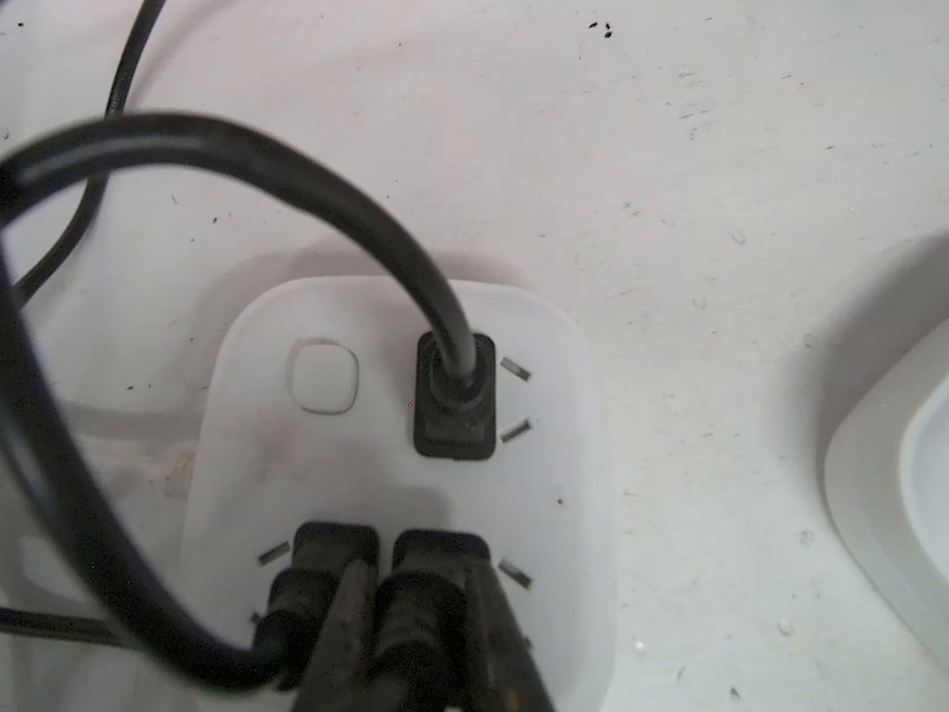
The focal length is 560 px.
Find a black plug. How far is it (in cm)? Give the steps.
Position in the image: (455, 404)
Endpoints: (414, 396), (495, 396)
Size in the image = 495 - 414 = 81 px
Actual size ≈ 1.8 cm
Depth = focal length * actual size / size in the image = 560 * 1.8 / 81 = 12.4 cm
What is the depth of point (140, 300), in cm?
17.2
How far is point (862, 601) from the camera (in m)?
0.138
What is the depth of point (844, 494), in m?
0.136
